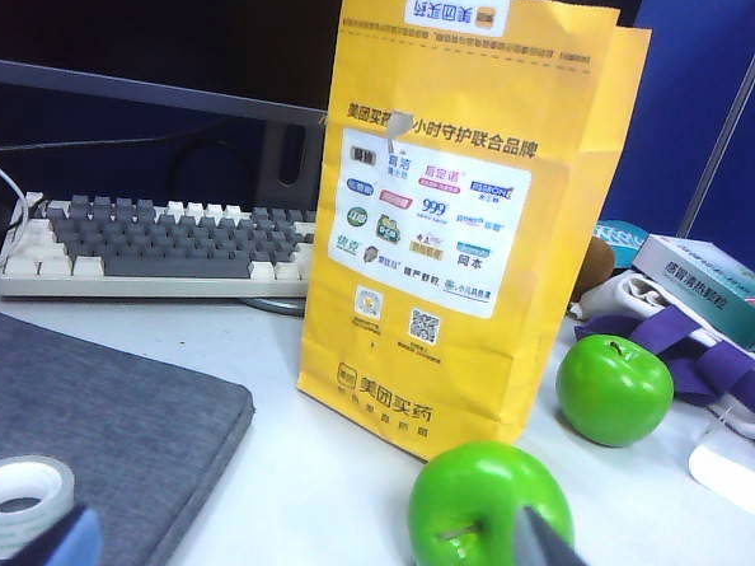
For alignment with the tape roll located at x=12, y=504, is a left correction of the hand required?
Yes

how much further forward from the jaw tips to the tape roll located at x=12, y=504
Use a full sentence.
The along-axis distance from the fingertips to the tape roll located at x=12, y=504 works out to 115 mm.

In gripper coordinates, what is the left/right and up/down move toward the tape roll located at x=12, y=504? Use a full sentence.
The sideways and vertical offset from the gripper's axis to the tape roll located at x=12, y=504 is 150 mm left and 136 mm down.

